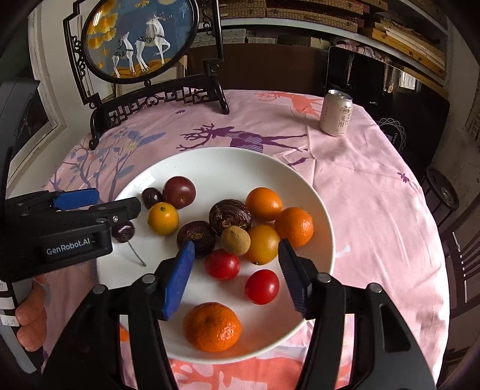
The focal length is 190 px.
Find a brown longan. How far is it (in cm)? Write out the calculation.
Position in the image: (236, 240)
Endpoints: (222, 233), (249, 248)
Size in the image = sqrt((249 - 222)**2 + (248 - 233)**2) = 31 px
Actual size ~ 2.5 cm
Depth = focal length * actual size / size in the image = 190 * 2.5 / 31 = 15.3 cm
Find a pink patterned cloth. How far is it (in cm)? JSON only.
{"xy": [375, 195], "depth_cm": 22.4}
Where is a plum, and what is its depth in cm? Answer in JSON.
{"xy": [179, 192], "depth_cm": 20.3}
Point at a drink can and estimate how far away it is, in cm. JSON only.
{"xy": [335, 113], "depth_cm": 30.2}
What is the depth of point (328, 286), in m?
0.067
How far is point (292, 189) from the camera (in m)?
0.215
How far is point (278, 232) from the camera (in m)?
0.169
